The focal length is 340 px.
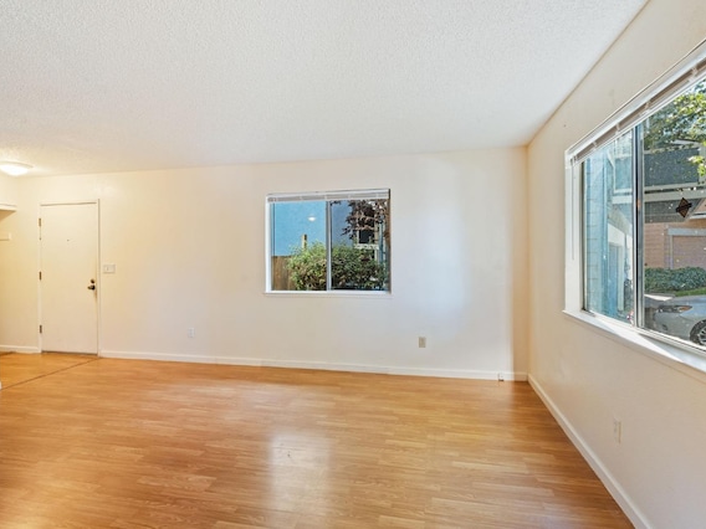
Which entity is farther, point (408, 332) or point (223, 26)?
point (408, 332)

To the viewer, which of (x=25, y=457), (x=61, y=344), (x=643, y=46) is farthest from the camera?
(x=61, y=344)

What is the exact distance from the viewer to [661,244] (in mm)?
1662

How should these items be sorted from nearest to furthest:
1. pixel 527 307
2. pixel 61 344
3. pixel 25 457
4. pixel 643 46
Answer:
1. pixel 643 46
2. pixel 25 457
3. pixel 527 307
4. pixel 61 344

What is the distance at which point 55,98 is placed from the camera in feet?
8.07

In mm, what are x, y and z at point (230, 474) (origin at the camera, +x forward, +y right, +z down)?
(2042, -724, 1247)

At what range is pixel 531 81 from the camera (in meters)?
2.24

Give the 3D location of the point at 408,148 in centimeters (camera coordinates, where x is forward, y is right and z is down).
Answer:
(362, 58, -122)

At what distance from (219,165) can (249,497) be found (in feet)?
11.8

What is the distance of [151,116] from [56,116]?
74 centimetres

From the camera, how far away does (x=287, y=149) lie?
3.64m

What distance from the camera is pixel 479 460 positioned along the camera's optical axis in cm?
217

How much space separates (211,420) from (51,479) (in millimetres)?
975

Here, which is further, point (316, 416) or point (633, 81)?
point (316, 416)

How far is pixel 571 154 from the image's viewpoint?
249 centimetres

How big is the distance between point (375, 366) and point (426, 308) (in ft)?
2.89

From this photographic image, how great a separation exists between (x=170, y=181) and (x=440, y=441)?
4197mm

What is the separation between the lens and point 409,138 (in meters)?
3.31

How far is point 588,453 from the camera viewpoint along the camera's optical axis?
2.12 meters

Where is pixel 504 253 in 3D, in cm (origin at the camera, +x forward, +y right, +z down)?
(365, 161, -11)

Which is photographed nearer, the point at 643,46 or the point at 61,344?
the point at 643,46

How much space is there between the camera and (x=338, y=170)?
4.00 meters

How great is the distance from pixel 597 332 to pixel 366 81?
6.93ft
